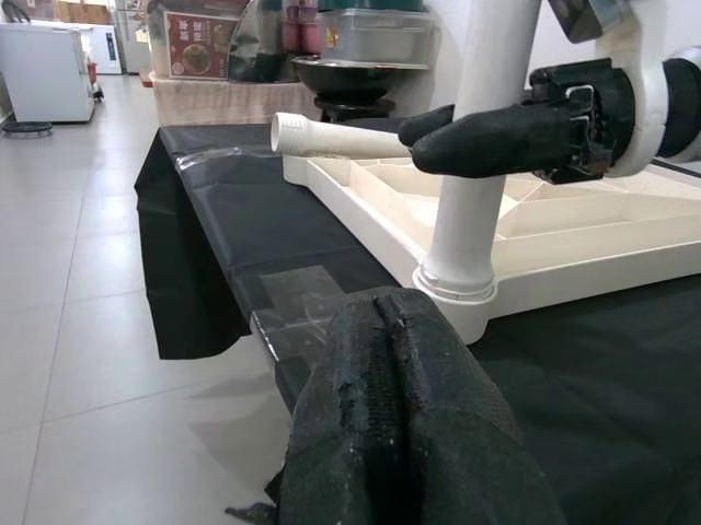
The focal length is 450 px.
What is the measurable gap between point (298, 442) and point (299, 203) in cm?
44.3

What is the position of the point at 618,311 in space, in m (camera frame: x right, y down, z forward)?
(0.198, 0.038, 0.341)

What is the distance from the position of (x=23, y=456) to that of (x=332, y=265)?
1.022 meters

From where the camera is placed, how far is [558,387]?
0.262 metres

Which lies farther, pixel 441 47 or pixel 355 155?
pixel 441 47

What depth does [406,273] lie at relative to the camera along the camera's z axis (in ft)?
1.092

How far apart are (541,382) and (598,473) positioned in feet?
0.194

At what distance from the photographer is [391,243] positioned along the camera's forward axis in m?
0.355

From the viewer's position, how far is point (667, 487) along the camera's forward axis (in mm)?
220

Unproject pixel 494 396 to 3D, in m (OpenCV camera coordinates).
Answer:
(0.020, 0.020, 0.065)

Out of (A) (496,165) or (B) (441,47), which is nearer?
(A) (496,165)

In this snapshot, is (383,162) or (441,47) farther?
(441,47)

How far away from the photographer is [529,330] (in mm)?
309

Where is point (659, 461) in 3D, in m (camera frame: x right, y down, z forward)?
(0.151, 0.100, 0.226)

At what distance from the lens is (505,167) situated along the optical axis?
0.718ft

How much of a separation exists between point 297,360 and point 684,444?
212 millimetres

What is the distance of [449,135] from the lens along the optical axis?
21.4cm

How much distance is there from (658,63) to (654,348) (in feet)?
0.620

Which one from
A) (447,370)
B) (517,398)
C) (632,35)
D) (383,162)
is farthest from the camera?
(383,162)

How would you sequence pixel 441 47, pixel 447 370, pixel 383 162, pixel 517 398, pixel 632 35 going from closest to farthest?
pixel 447 370
pixel 632 35
pixel 517 398
pixel 383 162
pixel 441 47

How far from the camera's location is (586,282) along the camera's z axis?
341mm

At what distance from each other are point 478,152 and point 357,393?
173 mm

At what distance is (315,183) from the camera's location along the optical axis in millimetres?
512
